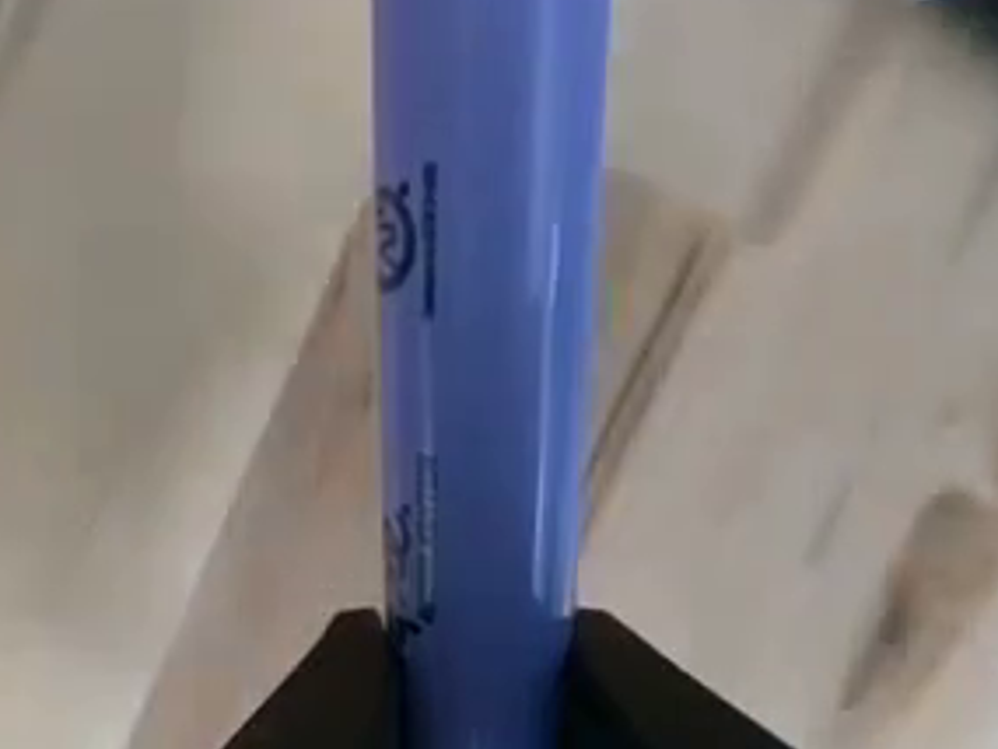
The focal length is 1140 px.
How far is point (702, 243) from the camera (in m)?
0.124
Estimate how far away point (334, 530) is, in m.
0.136
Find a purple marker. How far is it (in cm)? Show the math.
Location: (484, 250)
Edge pixels: (383, 488), (582, 491)
Span in pixels = sqrt((582 - 383)^2 + (491 - 488)^2) = 199 px
Actual span: about 1.5 cm
Distance = focal length * actual span / span in pixels = 1140 * 1.5 / 199 = 8.6 cm
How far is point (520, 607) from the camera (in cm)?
8.6
